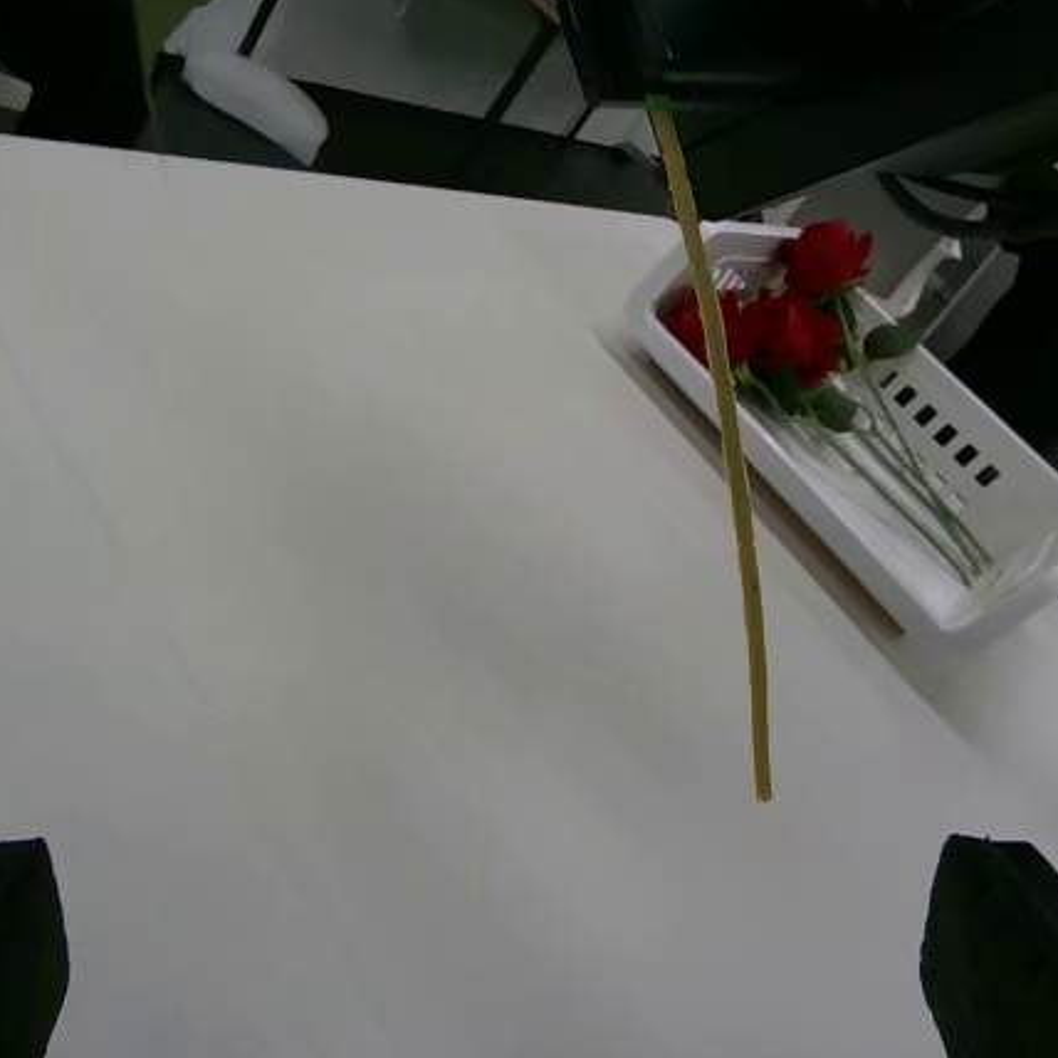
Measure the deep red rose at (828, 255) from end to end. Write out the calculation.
Physical size ≈ 8.1 cm
Edge pixels: (787, 273), (872, 238)
Size in the image = √((872 - 787)² + (273 - 238)²) = 92 px
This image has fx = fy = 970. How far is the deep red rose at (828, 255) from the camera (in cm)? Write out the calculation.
Depth = focal length · physical size / size in the image = 970 · 8.1 / 92 = 85.4 cm
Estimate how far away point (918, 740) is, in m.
0.611
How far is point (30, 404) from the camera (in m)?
0.409
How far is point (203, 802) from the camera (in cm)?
32.6
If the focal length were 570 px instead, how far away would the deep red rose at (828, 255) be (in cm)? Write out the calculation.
Depth = focal length · physical size / size in the image = 570 · 8.1 / 92 = 50.2 cm
